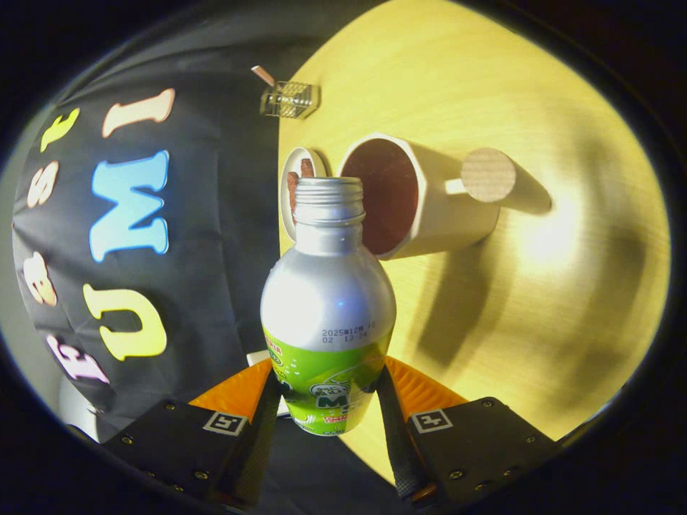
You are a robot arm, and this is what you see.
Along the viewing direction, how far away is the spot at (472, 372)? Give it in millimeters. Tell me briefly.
Along the camera's viewing axis, the spot at (472, 372) is 212 mm out.
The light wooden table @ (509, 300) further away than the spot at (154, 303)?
No
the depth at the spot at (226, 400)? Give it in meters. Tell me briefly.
The range from the camera to the spot at (226, 400) is 0.078 m.
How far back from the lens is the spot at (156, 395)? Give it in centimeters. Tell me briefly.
The estimated depth of the spot at (156, 395) from the camera is 53.4 cm.
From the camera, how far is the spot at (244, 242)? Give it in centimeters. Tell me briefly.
From the lens, the spot at (244, 242) is about 65.3 cm away.
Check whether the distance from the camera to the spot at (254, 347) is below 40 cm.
No
